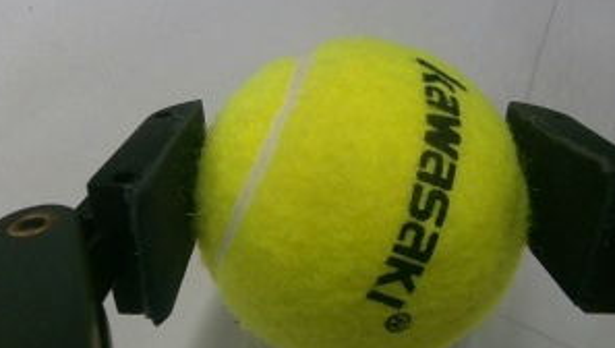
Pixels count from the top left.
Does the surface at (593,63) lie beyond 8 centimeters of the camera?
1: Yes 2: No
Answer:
1
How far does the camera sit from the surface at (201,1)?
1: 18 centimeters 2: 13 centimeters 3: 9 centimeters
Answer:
1
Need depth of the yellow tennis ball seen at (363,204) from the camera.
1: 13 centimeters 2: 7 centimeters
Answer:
2
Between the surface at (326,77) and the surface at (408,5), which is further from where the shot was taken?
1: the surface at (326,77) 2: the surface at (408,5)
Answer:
2
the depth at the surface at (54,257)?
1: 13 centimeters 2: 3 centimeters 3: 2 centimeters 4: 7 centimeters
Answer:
4
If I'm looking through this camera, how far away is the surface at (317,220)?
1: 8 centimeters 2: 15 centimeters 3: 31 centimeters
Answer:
1
